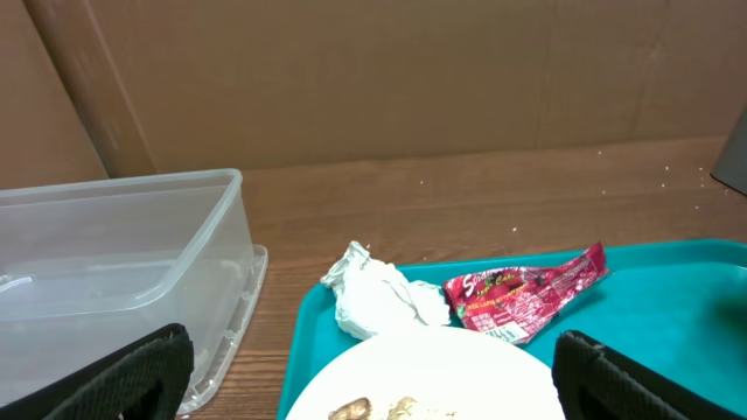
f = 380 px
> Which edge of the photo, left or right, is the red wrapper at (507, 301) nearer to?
right
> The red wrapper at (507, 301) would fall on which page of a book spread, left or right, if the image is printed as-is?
right
